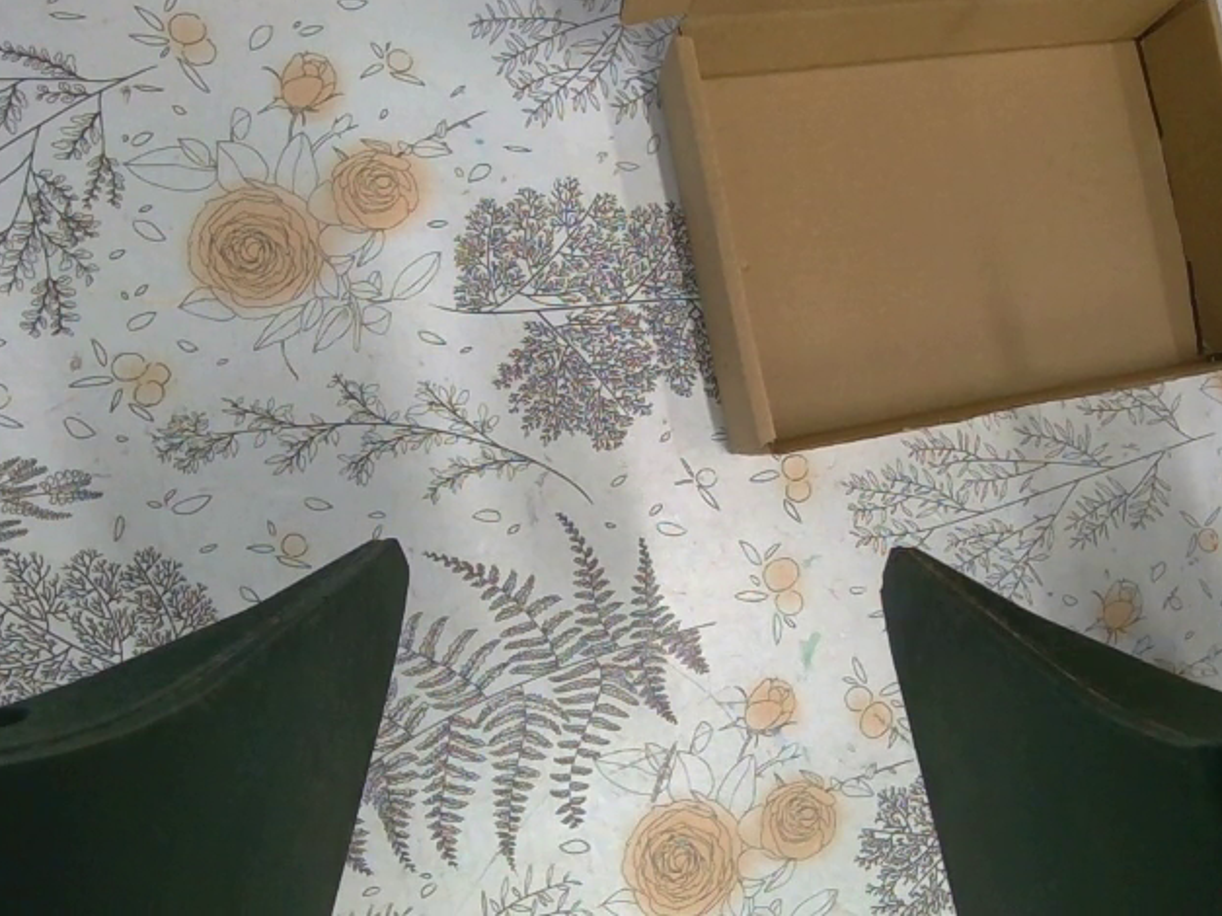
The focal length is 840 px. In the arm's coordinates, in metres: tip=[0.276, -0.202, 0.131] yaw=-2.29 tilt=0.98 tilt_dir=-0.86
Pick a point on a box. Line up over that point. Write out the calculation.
Box: pixel (963, 170)
Where the gripper would land: (573, 549)
Offset right in the image ≈ 0.141 m
Offset up in the image ≈ 0.138 m
Image right, in the arm's axes = (cos(yaw), sin(yaw)) = (cos(-2.29), sin(-2.29)) = (-0.659, -0.752)
Image up, in the arm's axes = (-sin(yaw), cos(yaw)) = (0.752, -0.659)
Move = offset right * image right + offset up * image up = 0.141 * (-0.659, -0.752) + 0.138 * (0.752, -0.659) = (0.011, -0.197) m
Goal = tip + move = (0.276, -0.202) + (0.011, -0.197) = (0.287, -0.399) m
Length of the move = sqrt(0.011^2 + (-0.197)^2) = 0.197 m
Lined up before moving (within 0.02 m)? 0.197 >= 0.02, so no
